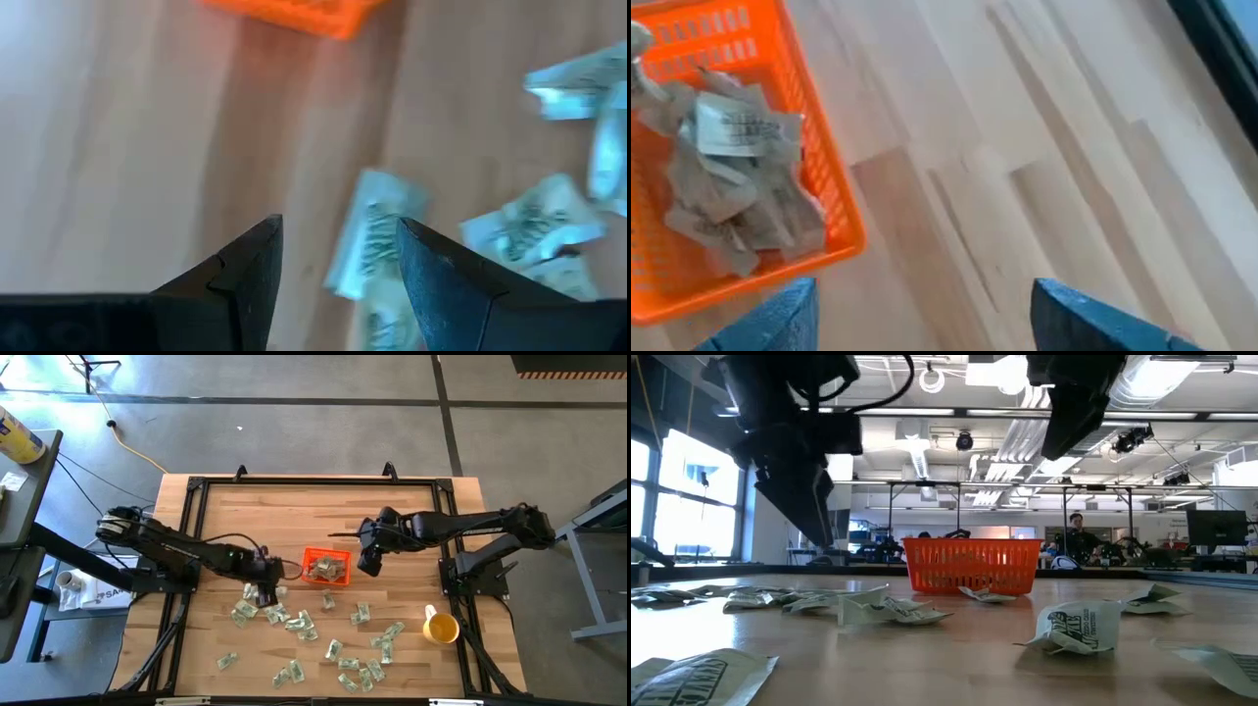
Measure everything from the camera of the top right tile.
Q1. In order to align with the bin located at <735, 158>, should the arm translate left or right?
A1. Going by the photo, left.

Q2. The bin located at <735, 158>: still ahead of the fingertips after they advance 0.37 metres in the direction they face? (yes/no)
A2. no

